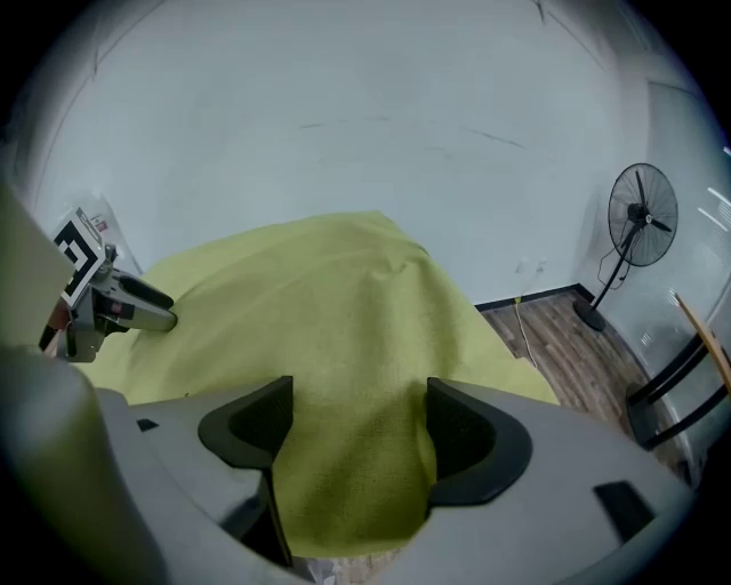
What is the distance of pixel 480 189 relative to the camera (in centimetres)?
62.4

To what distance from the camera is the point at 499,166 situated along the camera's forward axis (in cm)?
56.0

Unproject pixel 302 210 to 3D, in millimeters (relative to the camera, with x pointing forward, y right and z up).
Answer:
(619, -250, 320)

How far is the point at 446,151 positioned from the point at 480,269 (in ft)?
2.12

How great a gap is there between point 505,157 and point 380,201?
63.5 cm

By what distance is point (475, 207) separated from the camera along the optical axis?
0.67 meters

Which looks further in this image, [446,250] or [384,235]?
[446,250]

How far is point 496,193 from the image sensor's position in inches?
25.04

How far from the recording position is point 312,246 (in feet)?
0.91

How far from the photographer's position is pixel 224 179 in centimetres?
49.1

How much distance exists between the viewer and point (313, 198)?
598 millimetres

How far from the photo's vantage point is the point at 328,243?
10.96 inches

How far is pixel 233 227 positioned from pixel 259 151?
330 millimetres

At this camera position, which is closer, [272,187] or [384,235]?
[384,235]

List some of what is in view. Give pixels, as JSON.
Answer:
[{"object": "fan", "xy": [642, 217]}]

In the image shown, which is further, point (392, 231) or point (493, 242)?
point (493, 242)

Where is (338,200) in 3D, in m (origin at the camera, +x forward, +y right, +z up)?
(0.615, -0.104, 0.354)

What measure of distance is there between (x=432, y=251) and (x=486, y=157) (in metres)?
0.50
